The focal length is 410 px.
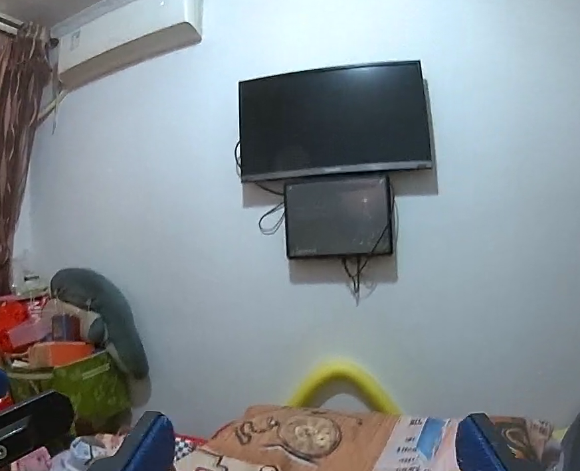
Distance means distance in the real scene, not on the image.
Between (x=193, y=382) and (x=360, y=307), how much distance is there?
806 millimetres

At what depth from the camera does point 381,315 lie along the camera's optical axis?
4.925 feet

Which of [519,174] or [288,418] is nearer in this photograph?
[288,418]

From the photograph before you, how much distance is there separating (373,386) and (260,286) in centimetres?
59.4

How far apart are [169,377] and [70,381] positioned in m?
0.47

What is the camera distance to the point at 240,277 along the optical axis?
1657 mm

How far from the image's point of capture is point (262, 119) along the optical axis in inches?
62.46

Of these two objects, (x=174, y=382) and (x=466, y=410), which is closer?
(x=466, y=410)

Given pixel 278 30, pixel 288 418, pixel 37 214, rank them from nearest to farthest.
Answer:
1. pixel 288 418
2. pixel 278 30
3. pixel 37 214

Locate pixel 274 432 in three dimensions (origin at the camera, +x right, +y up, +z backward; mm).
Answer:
(-34, -387, -746)

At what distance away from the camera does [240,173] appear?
5.265ft

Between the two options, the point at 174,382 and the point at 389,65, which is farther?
the point at 174,382

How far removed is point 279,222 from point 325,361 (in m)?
0.57

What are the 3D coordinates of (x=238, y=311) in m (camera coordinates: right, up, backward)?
(-0.210, -0.308, -1.652)

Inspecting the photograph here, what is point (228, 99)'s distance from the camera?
1711mm

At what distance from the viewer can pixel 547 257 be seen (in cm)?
133.7

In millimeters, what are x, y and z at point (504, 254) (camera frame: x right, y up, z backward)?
(795, -43, -1385)

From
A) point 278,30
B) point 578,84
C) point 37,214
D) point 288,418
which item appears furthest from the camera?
point 37,214

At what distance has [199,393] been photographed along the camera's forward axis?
5.534 feet

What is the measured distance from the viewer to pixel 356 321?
152.7cm

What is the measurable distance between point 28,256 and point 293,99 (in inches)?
62.82

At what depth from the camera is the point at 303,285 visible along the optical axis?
62.49 inches

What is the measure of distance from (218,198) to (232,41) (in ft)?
2.42
